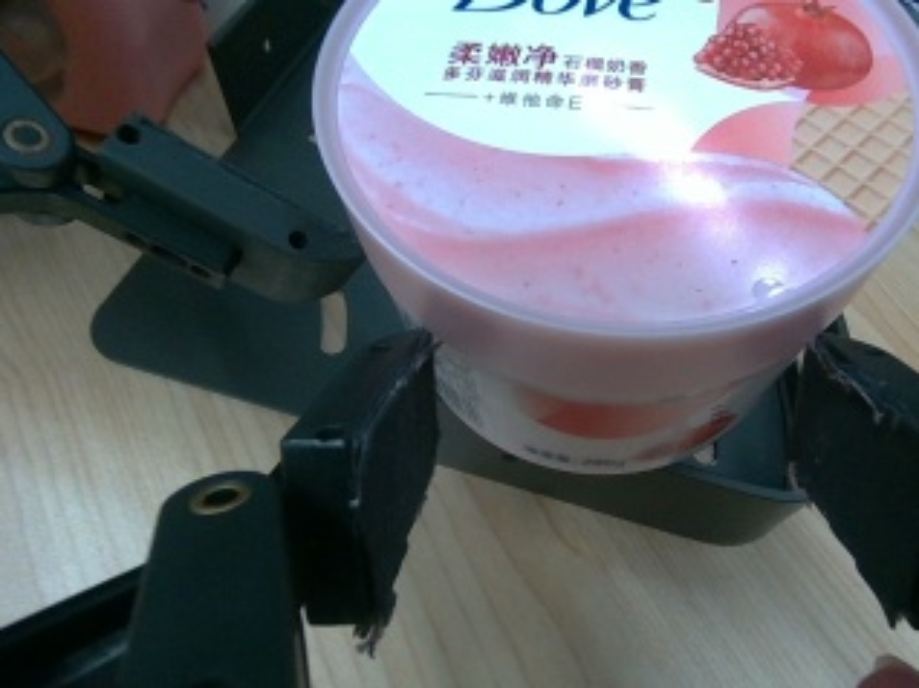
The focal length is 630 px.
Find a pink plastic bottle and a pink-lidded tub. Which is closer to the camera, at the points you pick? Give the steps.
Pink plastic bottle: at (134, 39), depth ~ 20.4 cm
Pink-lidded tub: at (634, 172), depth ~ 7.6 cm
Comparison: 7.6 < 20.4
Closer: pink-lidded tub
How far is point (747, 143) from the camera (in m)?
0.077
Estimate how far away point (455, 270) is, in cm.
7.1
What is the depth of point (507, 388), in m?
0.085
